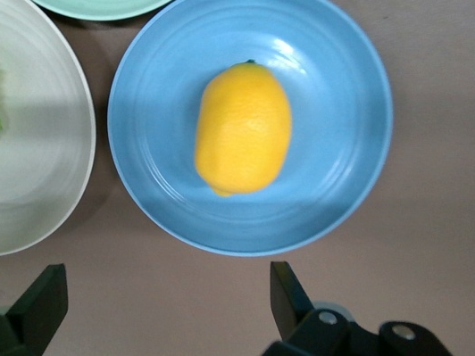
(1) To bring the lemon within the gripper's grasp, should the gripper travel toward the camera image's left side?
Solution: no
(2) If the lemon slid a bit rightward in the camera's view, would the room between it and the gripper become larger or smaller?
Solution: larger
